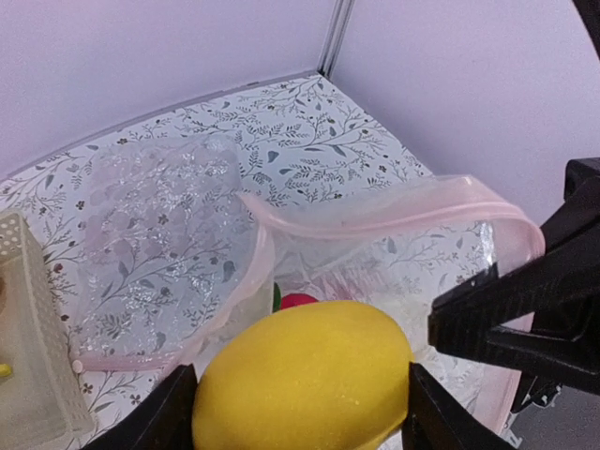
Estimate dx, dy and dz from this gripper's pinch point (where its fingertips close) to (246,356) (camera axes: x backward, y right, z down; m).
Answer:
(0.008, -0.015, -0.013)

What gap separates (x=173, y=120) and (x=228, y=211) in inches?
9.29

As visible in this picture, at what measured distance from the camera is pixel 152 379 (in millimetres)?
313

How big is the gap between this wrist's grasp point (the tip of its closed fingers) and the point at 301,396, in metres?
0.02

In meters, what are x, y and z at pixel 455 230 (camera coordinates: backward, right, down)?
(-0.538, 0.290, 0.017)

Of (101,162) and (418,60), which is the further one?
(418,60)

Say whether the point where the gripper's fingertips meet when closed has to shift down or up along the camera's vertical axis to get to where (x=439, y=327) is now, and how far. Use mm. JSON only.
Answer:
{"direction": "up", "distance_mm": 22}

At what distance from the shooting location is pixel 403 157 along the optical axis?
0.62m

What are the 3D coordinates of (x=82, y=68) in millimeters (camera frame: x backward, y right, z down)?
(-403, -353, -250)

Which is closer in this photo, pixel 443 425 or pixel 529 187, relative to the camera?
pixel 443 425

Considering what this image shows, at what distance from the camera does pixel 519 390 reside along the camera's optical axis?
1.209 ft

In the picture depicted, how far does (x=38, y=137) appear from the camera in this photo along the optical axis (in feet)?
1.40

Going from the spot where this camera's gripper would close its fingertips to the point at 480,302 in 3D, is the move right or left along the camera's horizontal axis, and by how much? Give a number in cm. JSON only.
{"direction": "right", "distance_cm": 4.9}

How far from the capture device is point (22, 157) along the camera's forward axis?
1.396 feet

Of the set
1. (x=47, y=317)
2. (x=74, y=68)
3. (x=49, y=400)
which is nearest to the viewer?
(x=49, y=400)

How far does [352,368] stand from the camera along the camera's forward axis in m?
0.08

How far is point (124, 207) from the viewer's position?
0.43 m

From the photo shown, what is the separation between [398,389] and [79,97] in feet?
1.96

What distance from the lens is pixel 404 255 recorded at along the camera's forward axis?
18.98 inches

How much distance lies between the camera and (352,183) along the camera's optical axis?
54.6 centimetres

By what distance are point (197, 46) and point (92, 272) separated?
436 mm

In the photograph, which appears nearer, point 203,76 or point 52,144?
point 52,144

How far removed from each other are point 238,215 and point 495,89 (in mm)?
506

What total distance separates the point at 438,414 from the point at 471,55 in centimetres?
62.1

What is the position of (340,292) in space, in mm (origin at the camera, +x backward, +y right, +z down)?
(-424, 59, 96)

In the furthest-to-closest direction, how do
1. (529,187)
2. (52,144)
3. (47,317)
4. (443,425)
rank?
1. (529,187)
2. (52,144)
3. (47,317)
4. (443,425)

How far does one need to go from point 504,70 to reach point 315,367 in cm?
60.0
